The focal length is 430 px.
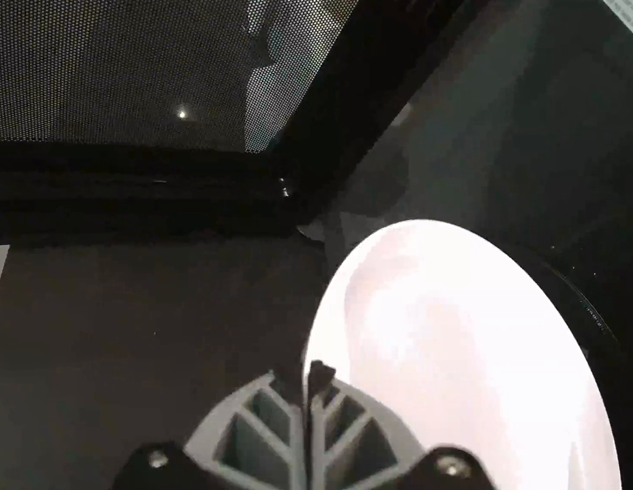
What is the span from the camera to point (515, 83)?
26.0 centimetres

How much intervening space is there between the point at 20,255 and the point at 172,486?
0.261 metres

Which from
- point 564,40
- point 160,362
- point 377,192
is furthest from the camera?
point 377,192

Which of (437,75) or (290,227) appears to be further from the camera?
(290,227)

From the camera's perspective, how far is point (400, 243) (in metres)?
0.189

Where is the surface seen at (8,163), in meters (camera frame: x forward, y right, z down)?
(0.219, -0.175, -0.047)

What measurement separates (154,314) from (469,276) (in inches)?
8.07

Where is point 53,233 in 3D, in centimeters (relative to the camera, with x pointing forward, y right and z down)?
(26.1, -17.2, -0.9)

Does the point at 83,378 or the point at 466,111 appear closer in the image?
the point at 83,378

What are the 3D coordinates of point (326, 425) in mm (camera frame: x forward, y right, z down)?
(95, 2, 42)

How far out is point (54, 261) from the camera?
0.268 meters

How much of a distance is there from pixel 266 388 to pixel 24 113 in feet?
0.645

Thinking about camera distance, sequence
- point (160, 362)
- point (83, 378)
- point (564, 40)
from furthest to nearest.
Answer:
point (160, 362)
point (83, 378)
point (564, 40)

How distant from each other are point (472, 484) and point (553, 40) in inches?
9.77

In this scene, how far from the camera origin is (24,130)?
8.16 inches

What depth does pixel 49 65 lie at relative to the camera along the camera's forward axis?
0.598 ft

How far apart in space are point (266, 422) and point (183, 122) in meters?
0.197

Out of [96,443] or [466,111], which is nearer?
[96,443]

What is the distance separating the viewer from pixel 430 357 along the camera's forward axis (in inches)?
7.61

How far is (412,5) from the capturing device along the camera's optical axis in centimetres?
21.1

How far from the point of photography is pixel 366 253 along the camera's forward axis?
178 millimetres

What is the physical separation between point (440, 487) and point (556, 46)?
251 mm

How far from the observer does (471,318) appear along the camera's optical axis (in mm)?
207
